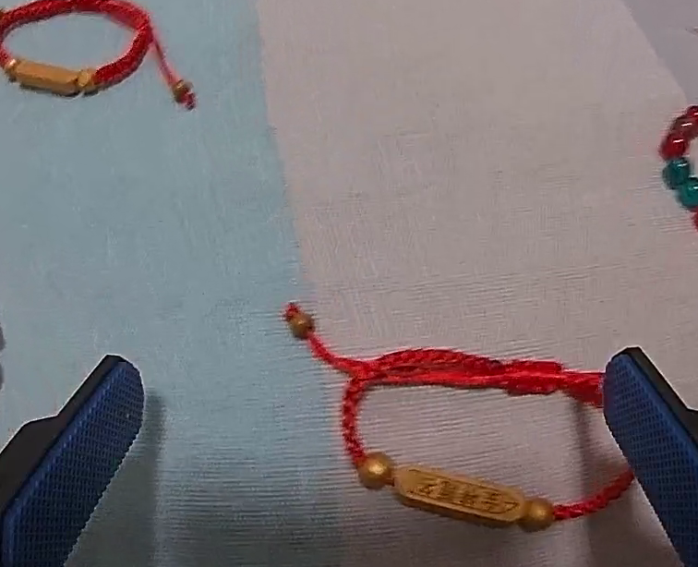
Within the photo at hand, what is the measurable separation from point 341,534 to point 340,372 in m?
0.04

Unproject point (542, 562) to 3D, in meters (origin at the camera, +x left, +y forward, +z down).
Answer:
(-0.043, 0.116, 0.066)

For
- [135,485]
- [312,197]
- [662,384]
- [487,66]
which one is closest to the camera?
[662,384]

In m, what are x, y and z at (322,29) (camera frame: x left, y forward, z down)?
(0.010, 0.184, -0.088)

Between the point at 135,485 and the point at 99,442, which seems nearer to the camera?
the point at 99,442

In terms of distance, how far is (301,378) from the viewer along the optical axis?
135mm

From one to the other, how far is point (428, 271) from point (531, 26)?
0.365 ft

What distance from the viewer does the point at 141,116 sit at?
0.549ft

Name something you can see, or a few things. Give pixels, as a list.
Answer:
- red cord bracelet [461,455]

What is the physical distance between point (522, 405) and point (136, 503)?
3.75 inches

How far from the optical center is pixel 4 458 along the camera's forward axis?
7.6cm

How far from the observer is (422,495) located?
0.12 m

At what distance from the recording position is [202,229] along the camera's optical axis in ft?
0.50

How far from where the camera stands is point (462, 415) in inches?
5.16

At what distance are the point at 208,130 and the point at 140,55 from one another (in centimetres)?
4.4

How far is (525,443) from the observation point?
128 millimetres

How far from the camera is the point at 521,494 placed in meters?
0.12

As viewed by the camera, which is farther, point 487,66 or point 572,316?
point 487,66
